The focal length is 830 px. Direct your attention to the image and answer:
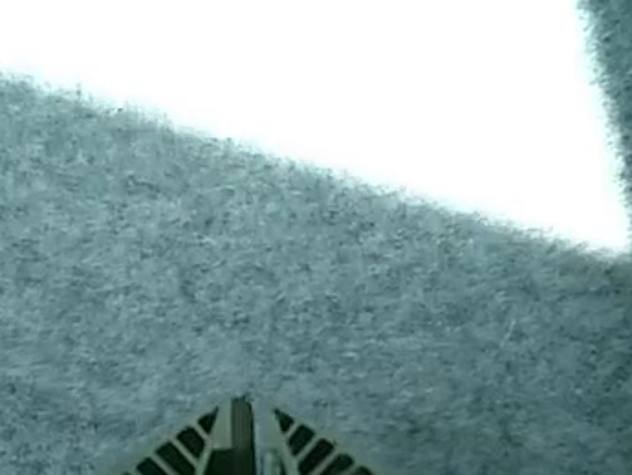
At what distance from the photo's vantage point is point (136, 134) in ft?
0.589

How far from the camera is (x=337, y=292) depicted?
192mm

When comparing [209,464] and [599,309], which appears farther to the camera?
[599,309]

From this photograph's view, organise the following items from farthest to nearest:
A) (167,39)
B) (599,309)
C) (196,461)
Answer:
(599,309) → (167,39) → (196,461)

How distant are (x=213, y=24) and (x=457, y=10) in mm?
50

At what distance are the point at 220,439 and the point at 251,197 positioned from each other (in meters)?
0.074

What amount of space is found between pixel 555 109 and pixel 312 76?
0.171 ft

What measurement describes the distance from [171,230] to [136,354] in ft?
0.110

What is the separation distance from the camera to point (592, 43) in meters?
0.174

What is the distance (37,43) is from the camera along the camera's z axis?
173 mm

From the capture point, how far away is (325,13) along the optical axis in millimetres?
171

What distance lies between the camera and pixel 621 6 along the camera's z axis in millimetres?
171

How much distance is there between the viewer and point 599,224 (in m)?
0.187

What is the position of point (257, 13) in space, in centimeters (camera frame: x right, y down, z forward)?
(-1.2, -4.5, 17.1)

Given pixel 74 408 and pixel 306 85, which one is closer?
pixel 306 85

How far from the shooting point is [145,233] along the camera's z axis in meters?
0.187

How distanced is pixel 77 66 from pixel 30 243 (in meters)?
0.042

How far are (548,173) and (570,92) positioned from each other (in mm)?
17

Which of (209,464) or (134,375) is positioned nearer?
(209,464)

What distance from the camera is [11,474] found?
20.9 centimetres

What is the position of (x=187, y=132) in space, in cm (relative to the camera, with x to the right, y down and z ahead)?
(-2.8, -2.2, 17.9)

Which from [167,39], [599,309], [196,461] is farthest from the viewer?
[599,309]

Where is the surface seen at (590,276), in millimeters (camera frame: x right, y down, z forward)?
(63, 9, 191)
